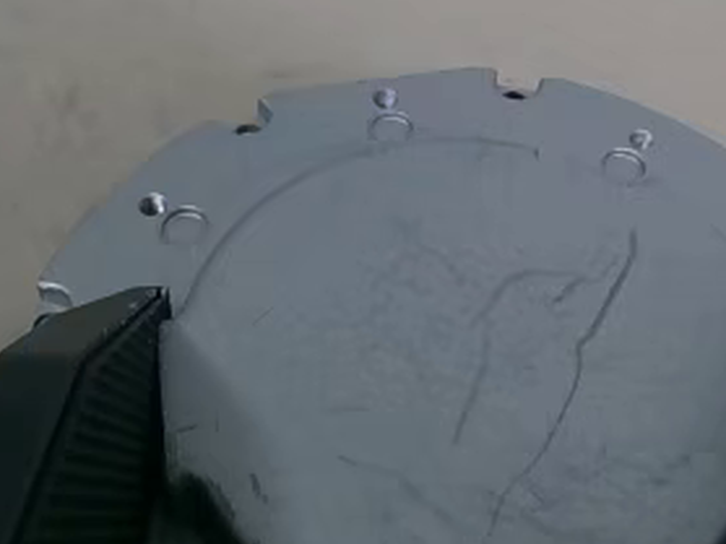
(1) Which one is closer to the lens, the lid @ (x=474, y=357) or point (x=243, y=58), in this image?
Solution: Looks like the lid @ (x=474, y=357).
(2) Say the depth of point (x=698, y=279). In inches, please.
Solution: I'd estimate 3.9 inches.
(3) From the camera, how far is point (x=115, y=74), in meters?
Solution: Point (x=115, y=74) sits about 0.164 meters away.
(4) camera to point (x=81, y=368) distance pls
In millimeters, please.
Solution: The depth is 77 millimeters.
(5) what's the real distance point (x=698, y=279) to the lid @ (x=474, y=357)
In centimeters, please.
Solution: I get 2.4 centimeters.
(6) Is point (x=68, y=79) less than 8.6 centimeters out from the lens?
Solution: no
